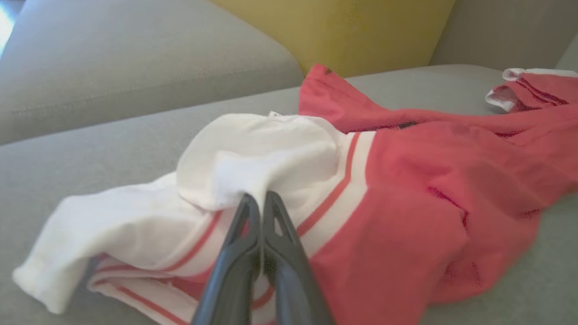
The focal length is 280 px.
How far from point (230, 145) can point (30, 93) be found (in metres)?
0.409

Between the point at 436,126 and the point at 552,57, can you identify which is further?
the point at 552,57

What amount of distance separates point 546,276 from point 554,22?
631 mm

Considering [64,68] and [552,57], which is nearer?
[64,68]

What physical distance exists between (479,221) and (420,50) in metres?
0.615

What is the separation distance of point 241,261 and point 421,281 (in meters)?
0.085

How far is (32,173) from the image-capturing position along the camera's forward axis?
0.203 m

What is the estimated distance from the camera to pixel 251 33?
631 mm

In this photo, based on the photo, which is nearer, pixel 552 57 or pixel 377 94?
pixel 377 94

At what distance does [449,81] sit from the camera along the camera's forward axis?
1.455 ft

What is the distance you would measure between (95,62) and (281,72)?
32.7cm

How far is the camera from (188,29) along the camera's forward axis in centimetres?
56.8

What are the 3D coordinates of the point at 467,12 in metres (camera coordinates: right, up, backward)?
(0.380, 0.319, -0.641)

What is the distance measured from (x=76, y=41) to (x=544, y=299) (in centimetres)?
67.6

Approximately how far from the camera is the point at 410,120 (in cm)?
24.1

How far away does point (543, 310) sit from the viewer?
16.4cm

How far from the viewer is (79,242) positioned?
0.113m

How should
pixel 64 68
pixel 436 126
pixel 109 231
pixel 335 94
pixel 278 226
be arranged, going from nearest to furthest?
1. pixel 278 226
2. pixel 109 231
3. pixel 436 126
4. pixel 335 94
5. pixel 64 68

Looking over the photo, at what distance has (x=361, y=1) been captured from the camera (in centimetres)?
51.2

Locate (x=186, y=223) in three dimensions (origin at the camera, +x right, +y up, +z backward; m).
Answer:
(-0.049, -0.029, -0.129)

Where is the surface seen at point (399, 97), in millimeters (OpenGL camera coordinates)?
(134, 79, -363)

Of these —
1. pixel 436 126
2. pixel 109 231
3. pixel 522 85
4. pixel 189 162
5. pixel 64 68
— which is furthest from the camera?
pixel 64 68

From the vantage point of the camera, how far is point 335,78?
30.7 centimetres
